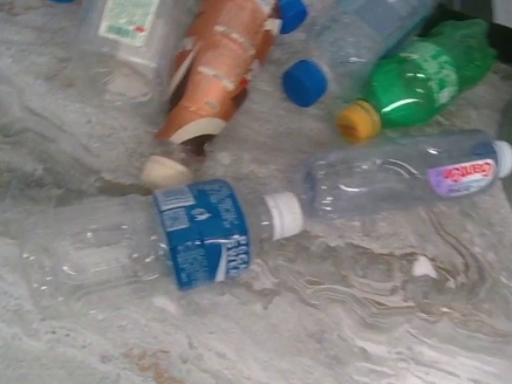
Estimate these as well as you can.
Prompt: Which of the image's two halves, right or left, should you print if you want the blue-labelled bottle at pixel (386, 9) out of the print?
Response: Left

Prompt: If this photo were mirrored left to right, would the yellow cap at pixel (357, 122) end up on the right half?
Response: No

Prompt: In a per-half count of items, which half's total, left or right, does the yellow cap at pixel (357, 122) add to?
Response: Right

